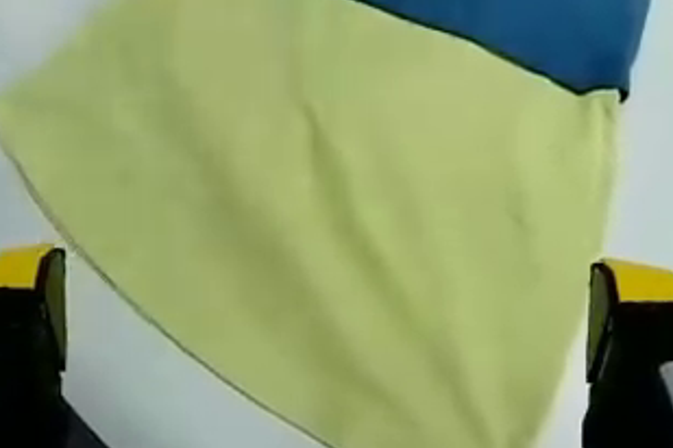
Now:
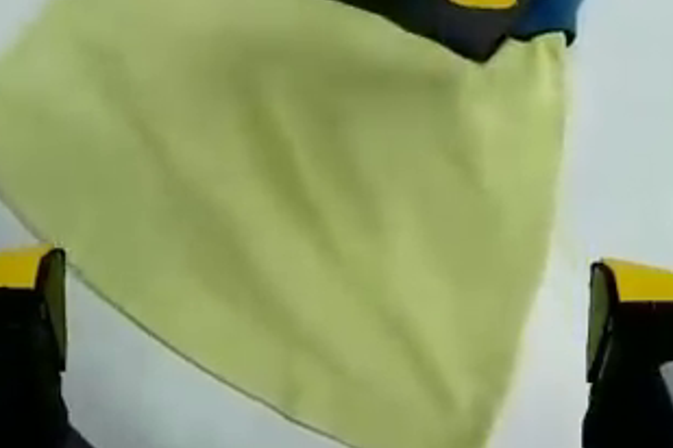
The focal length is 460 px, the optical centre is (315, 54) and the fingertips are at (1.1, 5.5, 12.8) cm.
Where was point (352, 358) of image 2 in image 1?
[392, 390]
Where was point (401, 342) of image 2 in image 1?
[442, 379]
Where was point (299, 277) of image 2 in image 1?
[345, 309]
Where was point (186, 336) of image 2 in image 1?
[227, 360]
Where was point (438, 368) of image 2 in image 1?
[476, 405]
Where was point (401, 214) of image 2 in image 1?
[451, 255]
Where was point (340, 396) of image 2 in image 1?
[377, 426]
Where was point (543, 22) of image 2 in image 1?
[598, 77]
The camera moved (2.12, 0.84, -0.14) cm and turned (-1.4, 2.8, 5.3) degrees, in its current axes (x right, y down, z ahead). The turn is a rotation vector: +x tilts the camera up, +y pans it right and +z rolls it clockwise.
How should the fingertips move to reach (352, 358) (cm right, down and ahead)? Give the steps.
Match in image 1: (392, 390)
Lens distortion: too large to triangulate
Depth ≈ 15.0 cm
Right of the camera ≈ 1.4 cm
Down from the camera ≈ 11.8 cm
From the fingertips = (right, down, depth) - fingertips = (1.4, 11.8, 15.0) - (1.1, 5.5, 12.8) = (0.3, 6.3, 2.2) cm
Would closing now pinch that exact spot? no
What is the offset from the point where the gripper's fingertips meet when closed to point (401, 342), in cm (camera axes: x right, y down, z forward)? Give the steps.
Match in image 1: (442, 379)
Lens distortion: too large to triangulate
Depth ≈ 15.3 cm
Right of the camera ≈ 3.4 cm
Down from the camera ≈ 11.4 cm
From the fingertips = (right, down, depth) - fingertips = (3.4, 11.4, 15.3) - (1.1, 5.5, 12.8) = (2.3, 5.9, 2.5) cm
Would closing now pinch that exact spot? no
